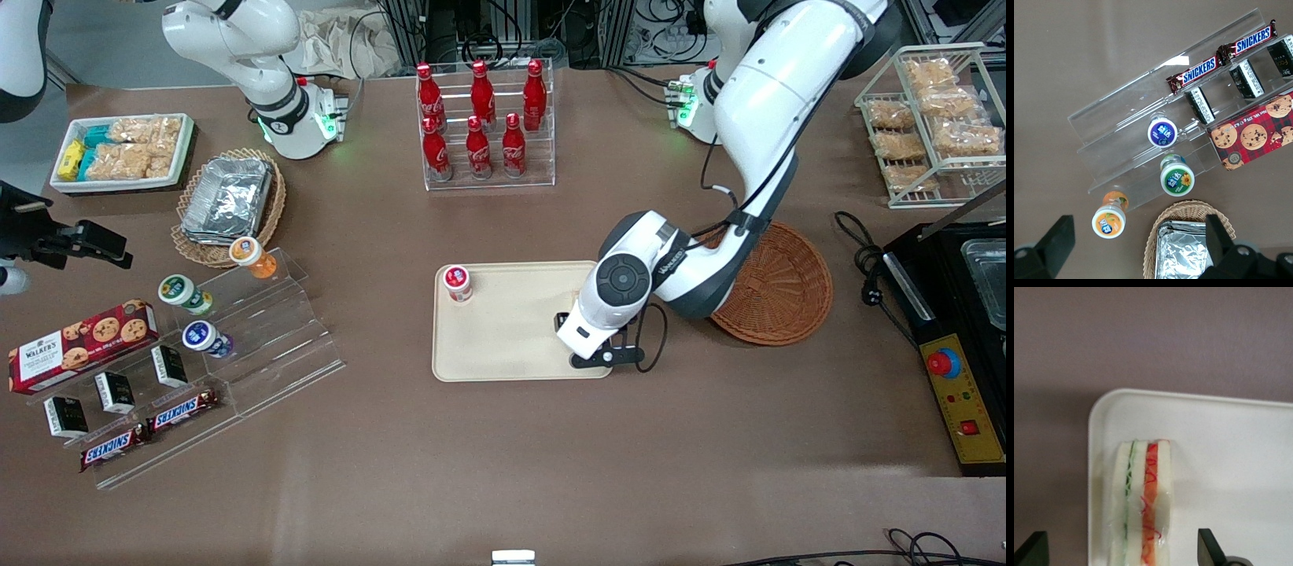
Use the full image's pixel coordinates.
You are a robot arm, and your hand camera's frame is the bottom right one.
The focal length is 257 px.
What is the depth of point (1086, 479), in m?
0.261
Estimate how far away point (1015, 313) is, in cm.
22.0
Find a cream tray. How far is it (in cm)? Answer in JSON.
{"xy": [1261, 459], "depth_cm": 25.0}
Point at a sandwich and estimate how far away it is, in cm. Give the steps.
Pixel: (1141, 518)
Edge pixels: (1113, 521), (1169, 521)
Span in the image = 1169 - 1113 = 56 px
Physical span ~ 4.6 cm
Distance = focal length * physical span / span in the image = 257 * 4.6 / 56 = 21.1 cm
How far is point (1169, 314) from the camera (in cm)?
21.9
